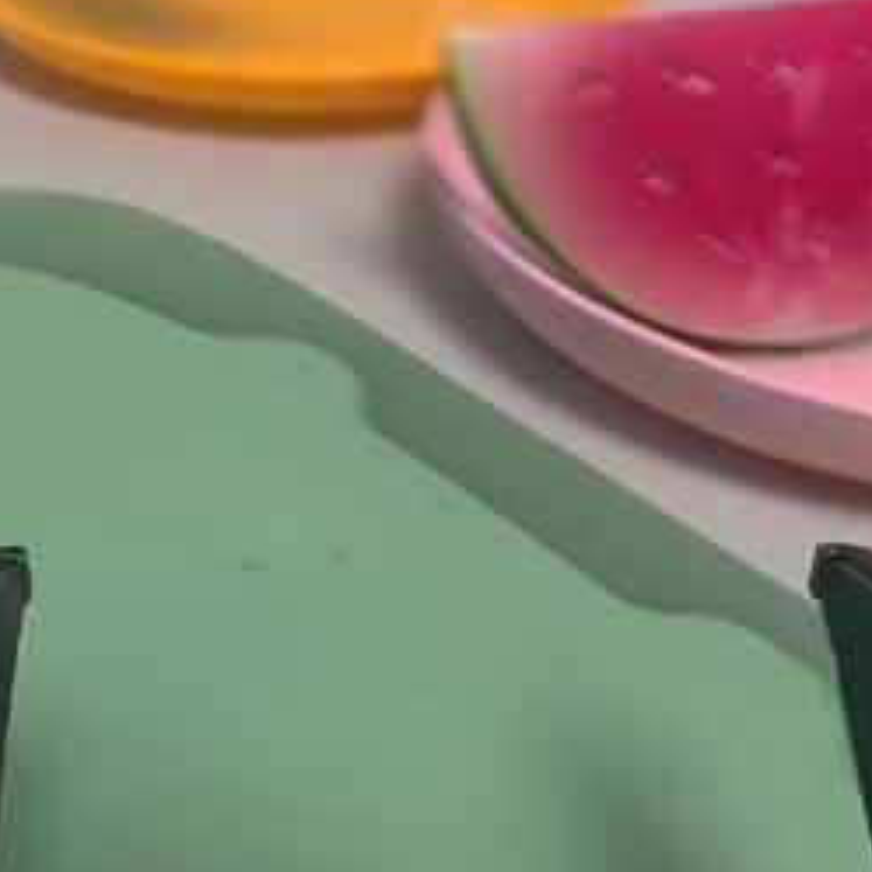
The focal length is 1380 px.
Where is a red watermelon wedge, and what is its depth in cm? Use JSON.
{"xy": [782, 173], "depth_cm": 24.1}
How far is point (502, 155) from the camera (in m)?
0.23
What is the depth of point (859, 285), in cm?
24.8
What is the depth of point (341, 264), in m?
0.29
